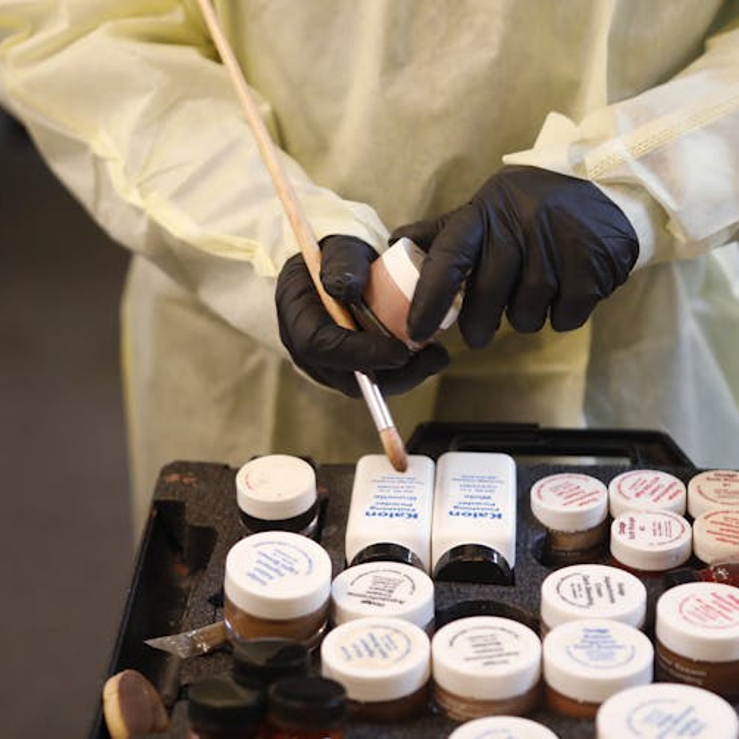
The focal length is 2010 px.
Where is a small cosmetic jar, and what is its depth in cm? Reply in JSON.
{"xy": [278, 586], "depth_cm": 93.3}
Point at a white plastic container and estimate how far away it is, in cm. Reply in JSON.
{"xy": [475, 517], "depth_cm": 100.9}
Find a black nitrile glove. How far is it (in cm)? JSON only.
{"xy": [520, 254], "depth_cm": 105.4}
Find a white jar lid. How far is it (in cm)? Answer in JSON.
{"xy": [592, 595], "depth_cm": 95.0}
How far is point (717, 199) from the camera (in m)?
1.088
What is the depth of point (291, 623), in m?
0.932
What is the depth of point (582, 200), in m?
1.062
